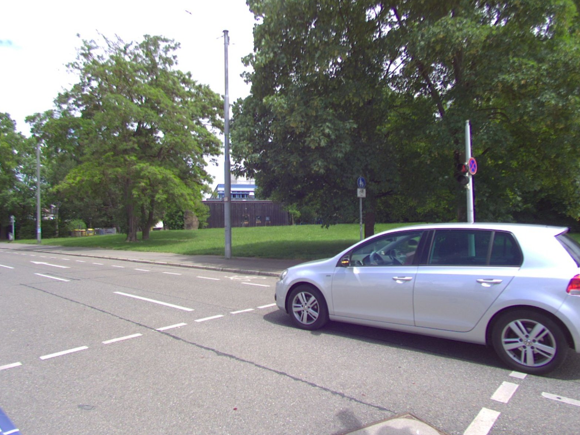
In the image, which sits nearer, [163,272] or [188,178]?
[163,272]

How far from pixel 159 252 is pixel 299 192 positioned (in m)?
9.66

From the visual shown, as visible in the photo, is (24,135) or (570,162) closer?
(570,162)

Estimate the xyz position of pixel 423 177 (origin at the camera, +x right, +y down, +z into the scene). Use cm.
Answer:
(590, -174, 1664)

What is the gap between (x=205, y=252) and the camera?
19.1 m

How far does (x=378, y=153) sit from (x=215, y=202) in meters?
44.4

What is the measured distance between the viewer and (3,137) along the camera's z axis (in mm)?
49920

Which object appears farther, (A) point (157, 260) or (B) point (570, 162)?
(A) point (157, 260)

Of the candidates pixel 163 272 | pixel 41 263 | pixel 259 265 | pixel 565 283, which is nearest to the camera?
pixel 565 283

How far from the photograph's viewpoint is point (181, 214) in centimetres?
4840

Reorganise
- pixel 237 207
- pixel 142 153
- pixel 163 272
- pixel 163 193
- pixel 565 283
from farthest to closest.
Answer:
pixel 237 207 > pixel 142 153 > pixel 163 193 > pixel 163 272 > pixel 565 283

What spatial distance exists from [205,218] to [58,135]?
937 inches

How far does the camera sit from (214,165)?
31.8 meters

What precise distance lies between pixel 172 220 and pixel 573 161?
43388 mm

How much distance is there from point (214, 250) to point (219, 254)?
103 cm

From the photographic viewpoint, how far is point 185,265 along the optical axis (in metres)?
14.2

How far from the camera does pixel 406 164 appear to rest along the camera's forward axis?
16.3 m

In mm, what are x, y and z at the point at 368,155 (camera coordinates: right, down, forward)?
(2870, -2209, 13662)

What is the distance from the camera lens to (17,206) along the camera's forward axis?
55668mm

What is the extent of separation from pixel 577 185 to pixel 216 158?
25.3 meters

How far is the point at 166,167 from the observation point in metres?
25.9

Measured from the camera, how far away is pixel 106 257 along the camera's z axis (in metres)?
18.9

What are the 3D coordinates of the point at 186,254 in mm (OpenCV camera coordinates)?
(-5729, 1951, 19946)
